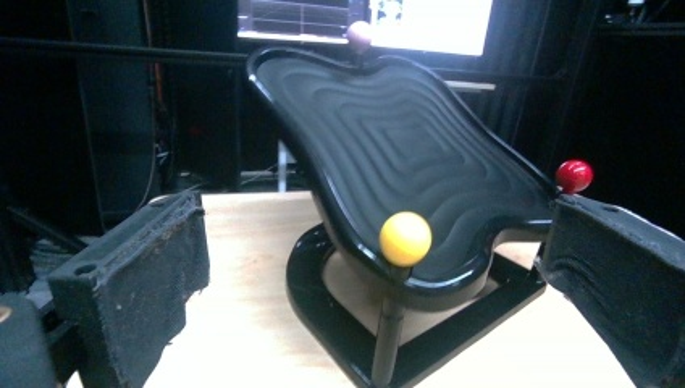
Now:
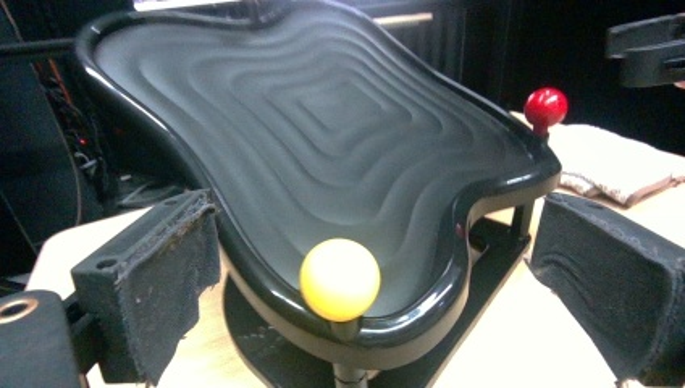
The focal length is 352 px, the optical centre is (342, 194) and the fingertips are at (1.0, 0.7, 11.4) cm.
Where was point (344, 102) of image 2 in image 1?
[416, 138]
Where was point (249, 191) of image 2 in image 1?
[345, 183]
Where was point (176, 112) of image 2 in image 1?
[302, 120]
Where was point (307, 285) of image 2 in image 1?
[385, 236]
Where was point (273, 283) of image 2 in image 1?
[357, 241]
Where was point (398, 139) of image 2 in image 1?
[451, 173]
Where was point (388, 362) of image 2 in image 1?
[421, 306]
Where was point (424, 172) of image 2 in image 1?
[467, 200]
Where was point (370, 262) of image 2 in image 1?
[426, 231]
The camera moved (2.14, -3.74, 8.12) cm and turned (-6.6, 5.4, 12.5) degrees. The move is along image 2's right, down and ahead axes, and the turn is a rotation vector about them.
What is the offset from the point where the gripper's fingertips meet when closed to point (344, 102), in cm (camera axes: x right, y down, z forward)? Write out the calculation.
Match in image 1: (416, 138)
Lens distortion: small
Without the rotation = (416, 138) rotated by (6.6, -5.4, -12.5) degrees = (365, 85)
Parallax in x = 365 - 344 = 21 px
Pixels from centre = 365 - 342 = 23 px
Depth = (focal length * move right - pixels from centre * move ahead) / parallax = (352 * 2.14 - 23 * 8.12) / 21 = (753.28 - 186.76) / 21 = 566.52 / 21 = 27.0 cm
Right of the camera = (x - centre x) * depth / focal length = (344 - 342) * 27.0 / 352 = 0.2 cm
Down from the camera = (y - centre y) * depth / focal length = (102 - 194) * 27.0 / 352 = -7.1 cm
From the fingertips = (right, down, depth) - fingertips = (0.2, -7.1, 27.0) - (1.0, 0.7, 11.4) = (-0.8, -7.8, 15.6) cm
Is that point where the fingertips would close? no
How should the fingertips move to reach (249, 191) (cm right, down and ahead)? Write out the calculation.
Match in image 1: (345, 183)
Lens distortion: small
Without the rotation = (345, 183) rotated by (6.6, -5.4, -12.5) degrees = (305, 146)
Parallax in x = 305 - 249 = 56 px
Pixels from centre = 305 - 342 = -37 px
Depth = (focal length * move right - pixels from centre * move ahead) / parallax = (352 * 2.14 - (-37) * 8.12) / 56 = (753.28 - (-300.44)) / 56 = 1053.72 / 56 = 18.8 cm
Right of the camera = (x - centre x) * depth / focal length = (249 - 342) * 18.8 / 352 = -5.0 cm
Down from the camera = (y - centre y) * depth / focal length = (191 - 194) * 18.8 / 352 = -0.2 cm
From the fingertips = (right, down, depth) - fingertips = (-5.0, -0.2, 18.8) - (1.0, 0.7, 11.4) = (-6.0, -0.9, 7.4) cm
Is that point where the fingertips would close? no
